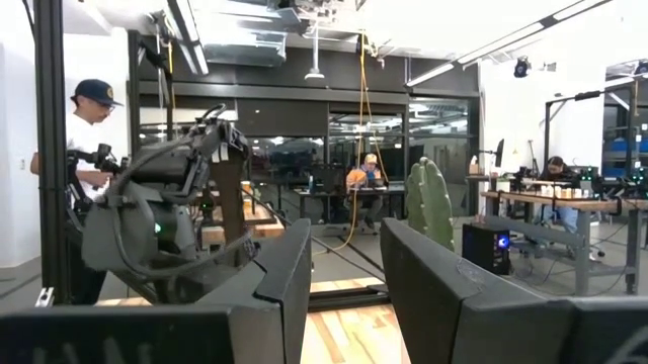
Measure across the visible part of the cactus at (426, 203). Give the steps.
Physical span ≈ 6.5 cm
Endpoints: (405, 205), (449, 202)
Span in pixels = √((449 − 405)² + (205 − 202)²) = 44 px
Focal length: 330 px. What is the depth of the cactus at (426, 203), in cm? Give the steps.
Distance = focal length × physical span / span in pixels = 330 × 6.5 / 44 = 48.8 cm
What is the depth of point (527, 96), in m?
5.257
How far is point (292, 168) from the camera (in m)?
5.018
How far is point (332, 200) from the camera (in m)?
4.791
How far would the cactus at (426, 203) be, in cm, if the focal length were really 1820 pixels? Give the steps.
Distance = focal length × physical span / span in pixels = 1820 × 6.5 / 44 = 268.9 cm
